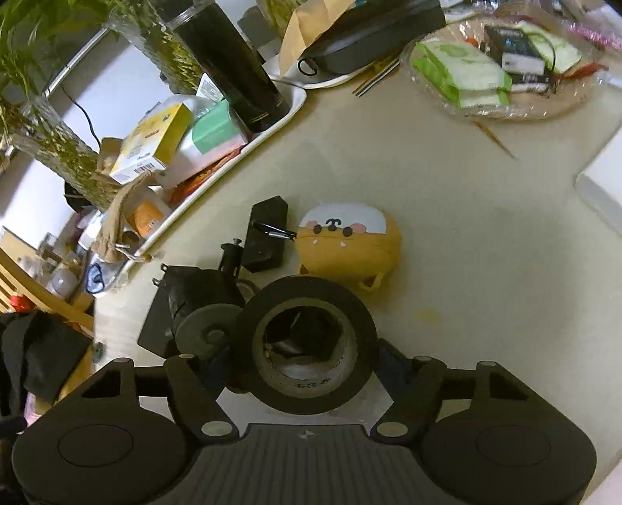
Question: Let me know whether the spot at (x=332, y=113) is farther from the camera than 700 mm. Format: JSON
Answer: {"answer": false}

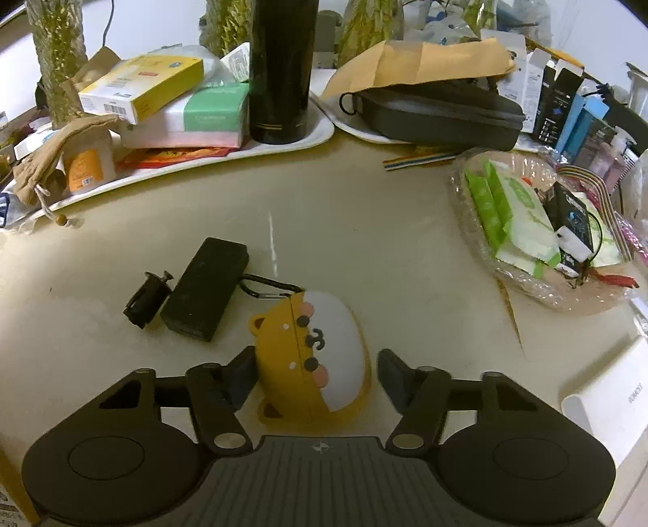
Question: Let me know whether the spot at (x=121, y=266) is farther from the camera than 100 mm. Format: JSON
Answer: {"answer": true}

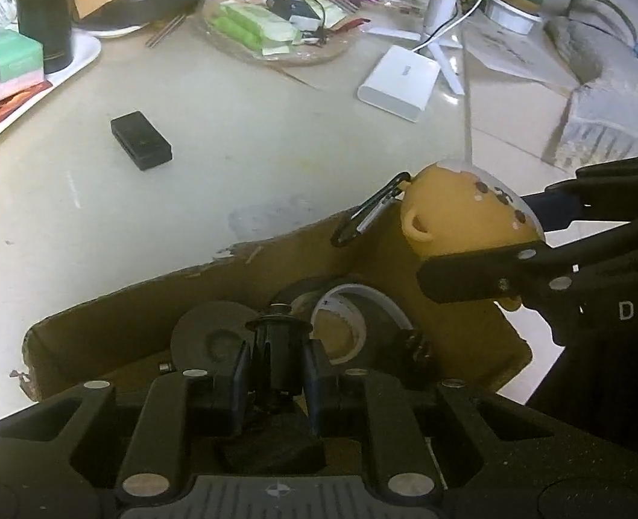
Question: Let me know whether the spot at (x=507, y=122) is farther from the camera than 3000 mm. Format: JSON
Answer: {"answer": false}

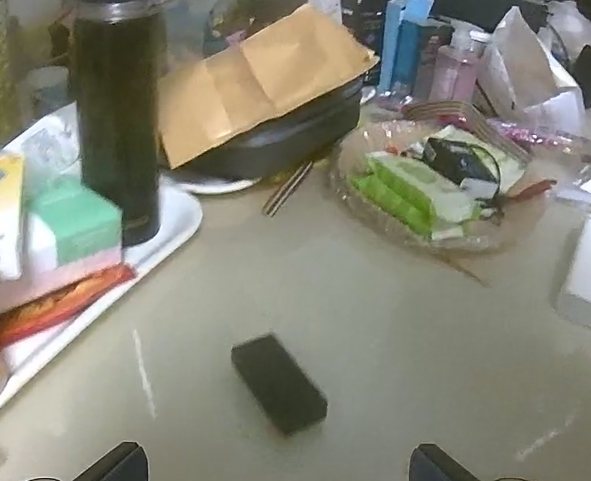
Question: Let me know whether the spot at (x=388, y=478) is farther from the camera than 600 mm. Format: JSON
Answer: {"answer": false}

